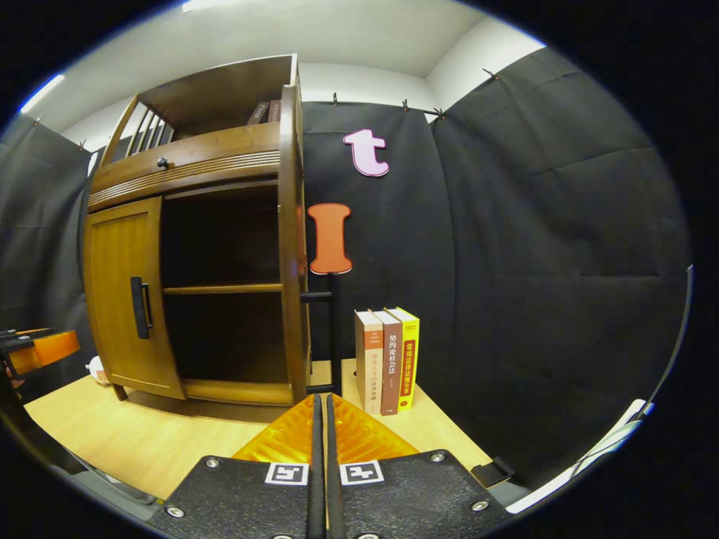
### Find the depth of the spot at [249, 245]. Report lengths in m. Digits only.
0.727

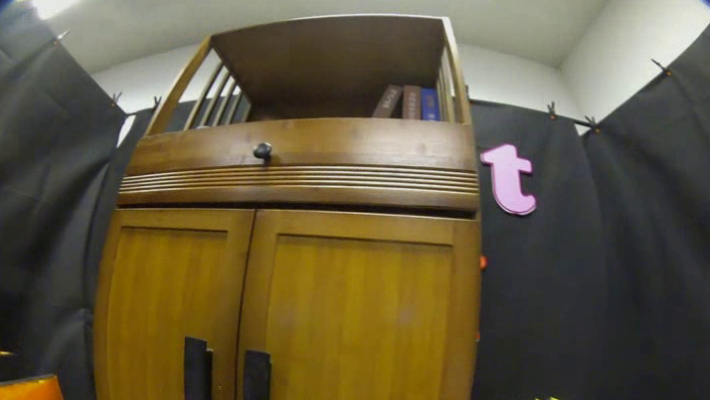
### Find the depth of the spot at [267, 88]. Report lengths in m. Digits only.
0.882

